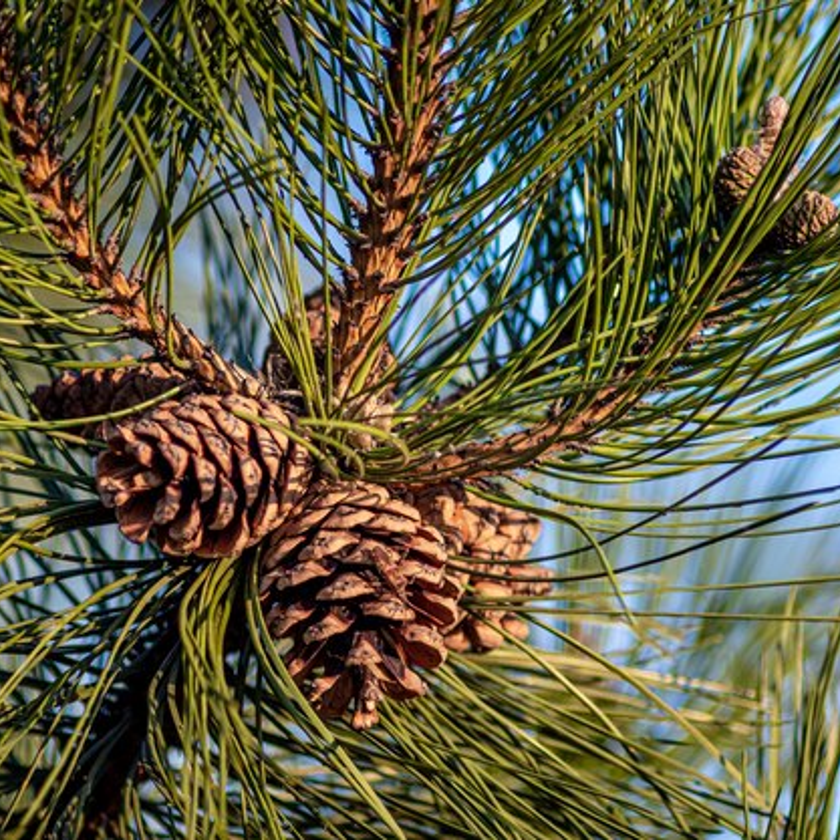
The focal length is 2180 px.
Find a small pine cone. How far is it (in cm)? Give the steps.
Position in the image: (359, 599)
Edge pixels: (345, 484), (371, 724)
Size in the image = sqrt((371 - 345)^2 + (724 - 484)^2) = 241 px
True size: about 6.2 cm
Depth = focal length * true size / size in the image = 2180 * 6.2 / 241 = 56.1 cm
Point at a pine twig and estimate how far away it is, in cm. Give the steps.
Position in the image: (573, 417)
Edge pixels: (415, 482), (750, 276)
Size in the image = sqrt((750 - 415)^2 + (482 - 276)^2) = 393 px
True size: about 10.4 cm
Depth = focal length * true size / size in the image = 2180 * 10.4 / 393 = 57.7 cm
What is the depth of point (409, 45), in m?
0.536
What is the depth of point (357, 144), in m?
0.564
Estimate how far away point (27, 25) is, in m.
0.539
